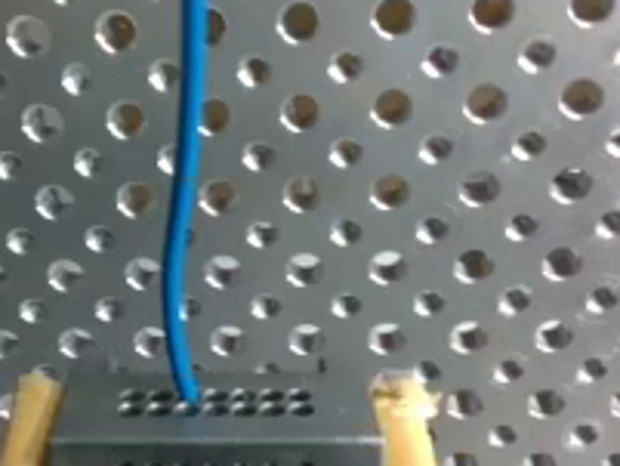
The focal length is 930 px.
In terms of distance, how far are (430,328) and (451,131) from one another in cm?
5.1

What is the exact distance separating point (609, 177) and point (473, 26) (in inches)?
1.88

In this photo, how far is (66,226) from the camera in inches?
8.80

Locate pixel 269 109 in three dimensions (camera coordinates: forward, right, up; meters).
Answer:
(0.212, -0.009, 0.028)

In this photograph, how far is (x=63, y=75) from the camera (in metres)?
0.208

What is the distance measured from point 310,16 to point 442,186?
0.049 meters

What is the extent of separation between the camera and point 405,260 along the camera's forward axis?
8.98 inches

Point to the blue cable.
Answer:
(189, 140)

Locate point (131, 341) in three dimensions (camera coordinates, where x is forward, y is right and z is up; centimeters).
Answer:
(23.8, -4.6, -2.8)

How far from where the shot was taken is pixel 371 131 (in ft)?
0.704

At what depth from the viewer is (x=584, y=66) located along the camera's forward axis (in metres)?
0.209

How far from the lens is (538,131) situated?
8.47 inches

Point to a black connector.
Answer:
(214,449)

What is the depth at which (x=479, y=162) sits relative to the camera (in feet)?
0.714

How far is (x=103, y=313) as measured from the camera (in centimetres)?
23.6

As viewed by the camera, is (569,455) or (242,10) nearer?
(242,10)

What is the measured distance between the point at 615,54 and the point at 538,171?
0.029 metres

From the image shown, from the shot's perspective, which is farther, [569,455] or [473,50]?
[569,455]
